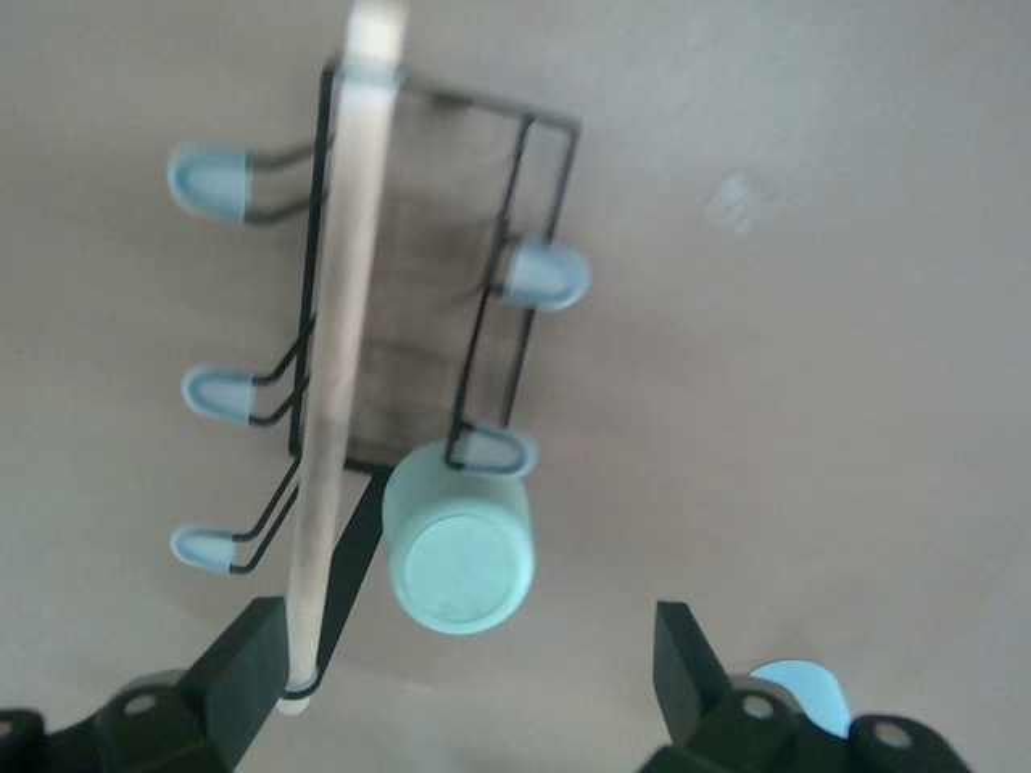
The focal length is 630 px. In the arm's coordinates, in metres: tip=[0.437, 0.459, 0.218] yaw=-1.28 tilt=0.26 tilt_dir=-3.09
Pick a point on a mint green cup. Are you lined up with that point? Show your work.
Mint green cup: at (459, 556)
Where the gripper would land: (497, 499)
Gap right in the image ≈ -0.013 m
Gap up in the image ≈ -0.018 m
Image right, in the arm's axes = (cos(yaw), sin(yaw)) = (cos(-1.28), sin(-1.28)) = (0.287, -0.958)
Image up, in the arm's axes = (-sin(yaw), cos(yaw)) = (0.958, 0.287)
Move = gap right × image right + gap up × image up = -0.013 × (0.287, -0.958) + (-0.018) × (0.958, 0.287) = (-0.021, 0.007) m
Target = tip + move = (0.437, 0.459) + (-0.021, 0.007) = (0.416, 0.466) m
Length of the move = √((-0.021)² + 0.007²) = 0.022 m
Lined up (within 0.02 m)? 0.022 ≥ 0.02, so no
